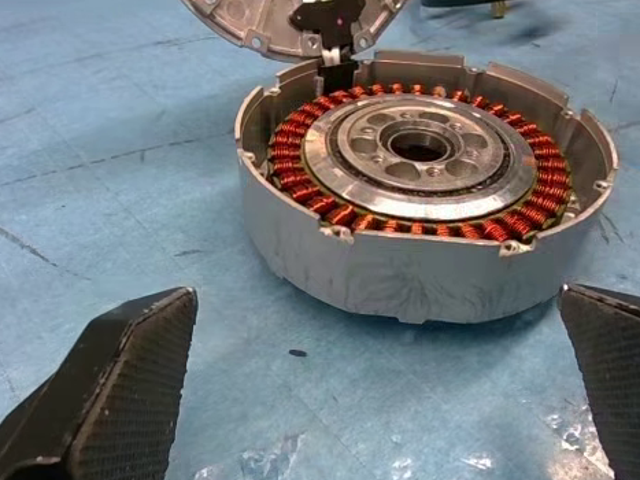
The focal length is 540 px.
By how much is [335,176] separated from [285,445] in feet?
0.207

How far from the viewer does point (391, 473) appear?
0.341 feet

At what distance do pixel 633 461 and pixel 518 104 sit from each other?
11.5cm

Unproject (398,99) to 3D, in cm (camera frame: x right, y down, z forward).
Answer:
(2.3, -4.2, 16.1)

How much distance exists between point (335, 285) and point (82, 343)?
5.7 centimetres

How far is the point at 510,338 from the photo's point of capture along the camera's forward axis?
131mm

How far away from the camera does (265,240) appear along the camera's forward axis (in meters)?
0.129

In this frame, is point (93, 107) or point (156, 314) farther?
point (93, 107)

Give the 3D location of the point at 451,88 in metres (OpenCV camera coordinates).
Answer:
(0.043, -0.049, 0.175)

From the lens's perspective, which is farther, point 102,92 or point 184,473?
point 102,92

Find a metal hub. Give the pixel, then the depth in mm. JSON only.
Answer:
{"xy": [417, 144], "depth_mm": 151}

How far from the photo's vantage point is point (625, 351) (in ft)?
0.267

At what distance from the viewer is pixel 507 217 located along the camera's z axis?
12.4 centimetres

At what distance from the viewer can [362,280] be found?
115 millimetres

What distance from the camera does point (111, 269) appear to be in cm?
14.4

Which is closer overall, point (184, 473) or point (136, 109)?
point (184, 473)

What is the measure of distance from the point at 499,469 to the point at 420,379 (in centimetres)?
2.5

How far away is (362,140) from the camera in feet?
0.472
